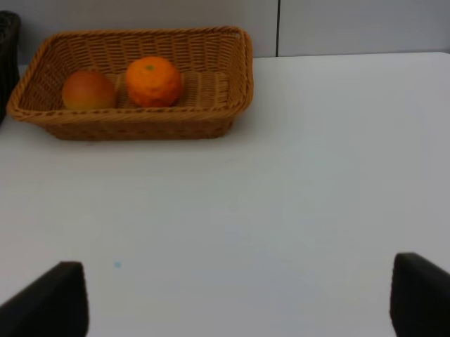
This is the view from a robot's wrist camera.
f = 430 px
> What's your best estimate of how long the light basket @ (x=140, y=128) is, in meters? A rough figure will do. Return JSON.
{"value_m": 0.30}
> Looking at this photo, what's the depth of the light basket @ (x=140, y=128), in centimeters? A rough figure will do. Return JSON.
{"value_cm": 53}
